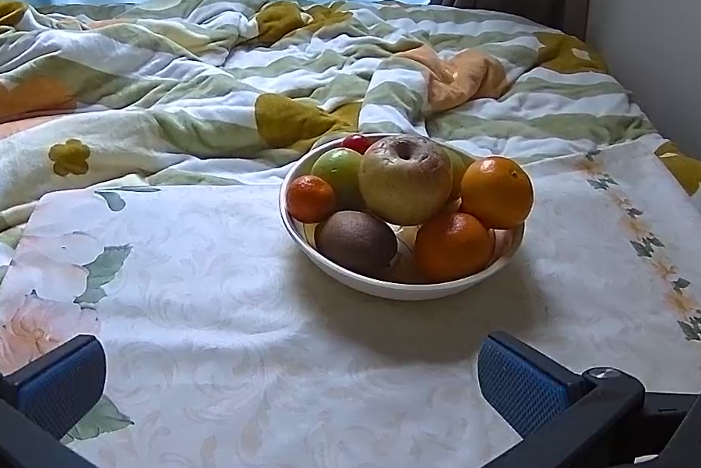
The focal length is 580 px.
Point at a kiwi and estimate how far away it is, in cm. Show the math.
Pixel: (358, 241)
Edges: (318, 225), (394, 255)
Apparent size = √((394 - 318)² + (255 - 225)²) = 82 px
Real size ≈ 5.8 cm
Distance = focal length · real size / apparent size = 580 · 5.8 / 82 = 41.0 cm
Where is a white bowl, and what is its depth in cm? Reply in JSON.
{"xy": [505, 238], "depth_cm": 42.9}
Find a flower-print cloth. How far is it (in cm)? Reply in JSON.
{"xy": [254, 378], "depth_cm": 36.2}
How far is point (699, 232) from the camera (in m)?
0.45
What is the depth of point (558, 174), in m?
0.55
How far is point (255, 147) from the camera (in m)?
0.88
